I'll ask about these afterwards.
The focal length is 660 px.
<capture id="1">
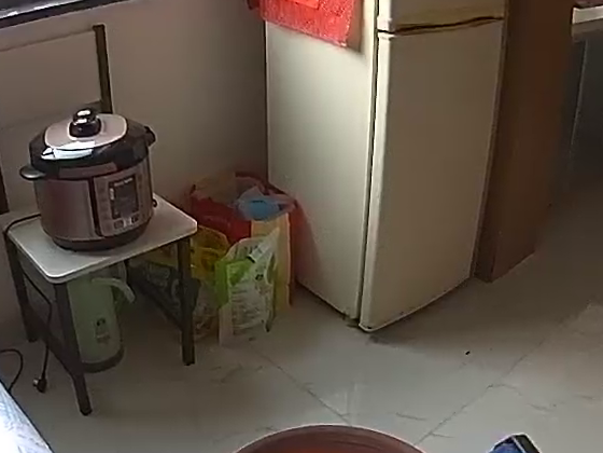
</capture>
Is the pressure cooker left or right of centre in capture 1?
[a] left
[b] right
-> [a] left
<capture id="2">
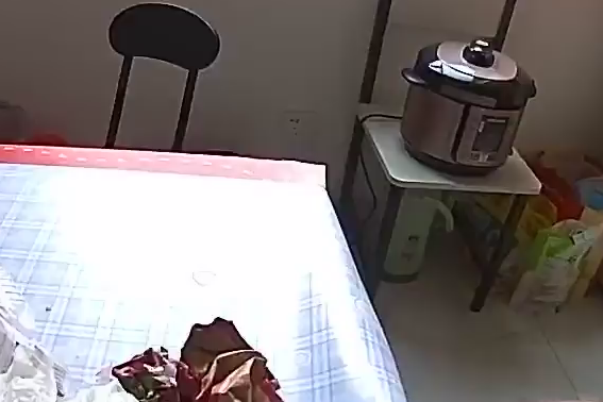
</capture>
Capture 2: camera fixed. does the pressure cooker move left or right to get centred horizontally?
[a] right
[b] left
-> [b] left
